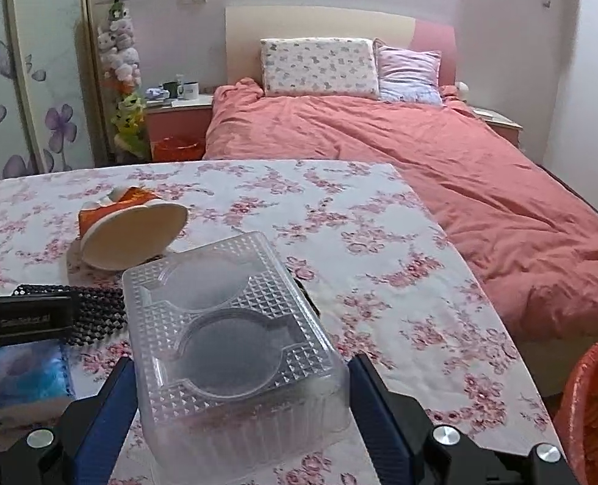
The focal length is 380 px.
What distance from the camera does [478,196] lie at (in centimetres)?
104.2

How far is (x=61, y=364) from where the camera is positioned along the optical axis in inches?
6.42

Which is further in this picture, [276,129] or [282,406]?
[276,129]

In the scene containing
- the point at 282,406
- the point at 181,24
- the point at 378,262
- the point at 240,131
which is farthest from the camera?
the point at 181,24

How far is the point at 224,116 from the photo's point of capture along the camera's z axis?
5.318ft

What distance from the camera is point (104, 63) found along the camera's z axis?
71.19 inches

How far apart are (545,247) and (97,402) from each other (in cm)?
98.6

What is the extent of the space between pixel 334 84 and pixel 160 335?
205.2cm

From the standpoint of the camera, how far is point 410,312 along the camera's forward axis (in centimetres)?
24.6

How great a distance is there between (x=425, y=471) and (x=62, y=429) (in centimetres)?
8.2

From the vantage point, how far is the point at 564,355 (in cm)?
67.7

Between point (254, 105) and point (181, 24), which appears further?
point (181, 24)

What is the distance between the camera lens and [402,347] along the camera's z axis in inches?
8.63

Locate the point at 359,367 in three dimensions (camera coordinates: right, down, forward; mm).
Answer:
(18, 35, 102)

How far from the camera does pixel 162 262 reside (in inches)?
5.46

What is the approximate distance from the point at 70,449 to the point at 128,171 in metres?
0.42

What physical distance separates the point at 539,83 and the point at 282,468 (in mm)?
3157

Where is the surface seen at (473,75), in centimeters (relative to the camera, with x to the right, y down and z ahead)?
(124.3, -116.5, 224.6)

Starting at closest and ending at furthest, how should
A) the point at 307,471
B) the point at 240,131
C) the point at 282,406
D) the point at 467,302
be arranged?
the point at 282,406 → the point at 307,471 → the point at 467,302 → the point at 240,131

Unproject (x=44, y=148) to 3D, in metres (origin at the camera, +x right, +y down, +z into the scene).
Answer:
(-1.183, -0.472, 1.456)

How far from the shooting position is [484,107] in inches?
93.54

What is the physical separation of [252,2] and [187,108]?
2.576 feet

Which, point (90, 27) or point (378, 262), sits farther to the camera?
point (90, 27)
